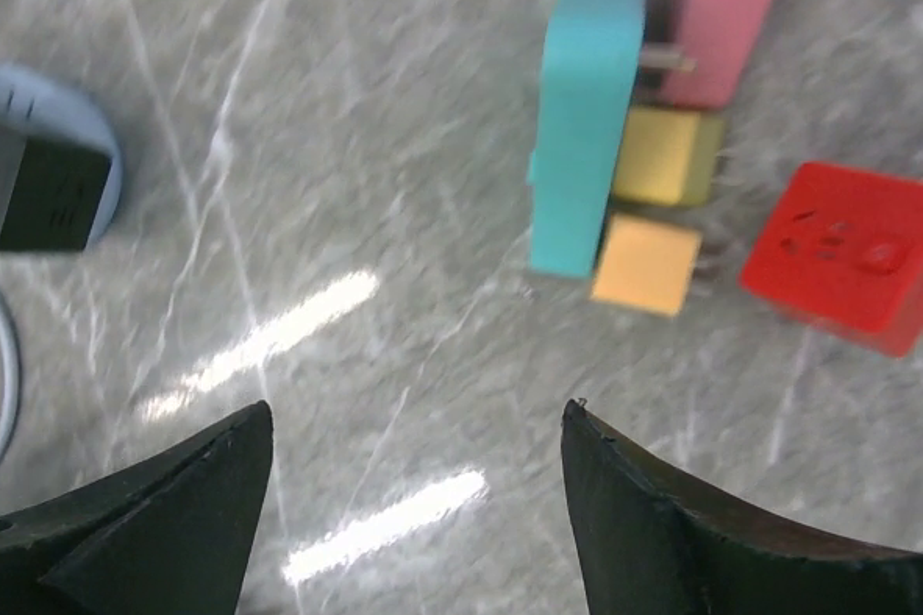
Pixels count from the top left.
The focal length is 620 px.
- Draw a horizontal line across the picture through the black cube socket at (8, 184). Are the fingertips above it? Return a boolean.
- false
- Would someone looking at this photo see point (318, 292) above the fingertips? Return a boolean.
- true
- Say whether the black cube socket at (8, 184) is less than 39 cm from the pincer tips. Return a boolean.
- true
